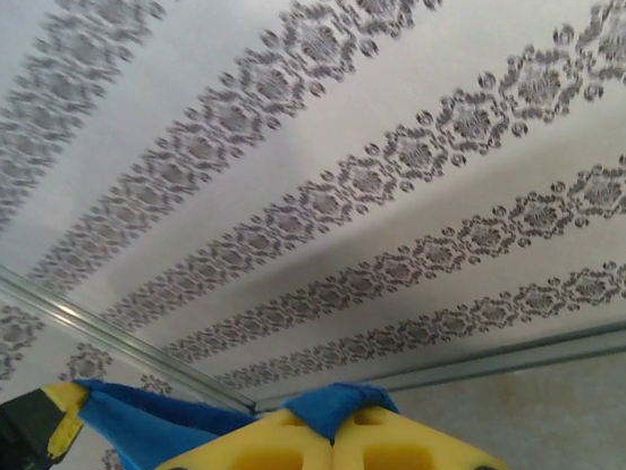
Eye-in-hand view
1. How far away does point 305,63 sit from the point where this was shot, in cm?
38.1
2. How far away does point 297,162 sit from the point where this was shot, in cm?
46.4
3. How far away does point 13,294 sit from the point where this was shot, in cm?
75.4
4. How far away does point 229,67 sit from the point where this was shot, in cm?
40.0
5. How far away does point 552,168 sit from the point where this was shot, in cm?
40.0
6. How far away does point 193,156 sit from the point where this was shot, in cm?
48.9
